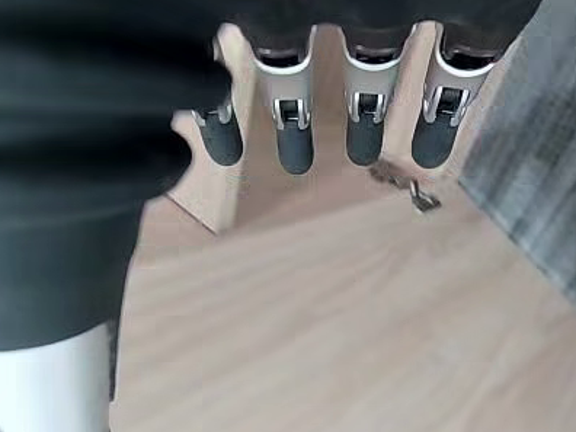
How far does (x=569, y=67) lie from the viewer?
0.592 metres

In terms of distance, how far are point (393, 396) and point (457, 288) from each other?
6.51 inches

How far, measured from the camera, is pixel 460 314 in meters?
0.421

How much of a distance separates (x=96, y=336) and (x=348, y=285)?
0.327 meters

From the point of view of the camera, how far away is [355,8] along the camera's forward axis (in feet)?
0.252

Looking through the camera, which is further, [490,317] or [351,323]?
[490,317]

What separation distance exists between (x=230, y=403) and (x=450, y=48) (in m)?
0.215

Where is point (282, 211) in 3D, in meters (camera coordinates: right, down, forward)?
(-0.005, -0.003, 0.403)

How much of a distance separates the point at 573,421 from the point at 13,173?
47.9 cm

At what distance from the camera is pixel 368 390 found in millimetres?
312

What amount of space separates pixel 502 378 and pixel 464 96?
1.038 feet

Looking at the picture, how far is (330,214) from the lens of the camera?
17.09 inches

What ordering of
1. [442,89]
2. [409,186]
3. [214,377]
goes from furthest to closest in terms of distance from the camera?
1. [409,186]
2. [214,377]
3. [442,89]

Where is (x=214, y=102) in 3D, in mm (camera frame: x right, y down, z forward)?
(-10, -15, 65)

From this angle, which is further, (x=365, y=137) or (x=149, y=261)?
(x=149, y=261)

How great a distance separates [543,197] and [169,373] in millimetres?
571

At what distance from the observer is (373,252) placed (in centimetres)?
42.3

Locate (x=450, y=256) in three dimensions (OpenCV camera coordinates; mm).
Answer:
(167, 43, 480)

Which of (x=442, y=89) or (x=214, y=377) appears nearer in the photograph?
(x=442, y=89)

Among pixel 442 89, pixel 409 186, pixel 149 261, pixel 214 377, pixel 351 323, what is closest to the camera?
pixel 442 89

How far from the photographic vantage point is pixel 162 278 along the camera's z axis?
0.297 m

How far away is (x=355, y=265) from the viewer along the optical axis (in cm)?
39.8

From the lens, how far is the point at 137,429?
0.225m
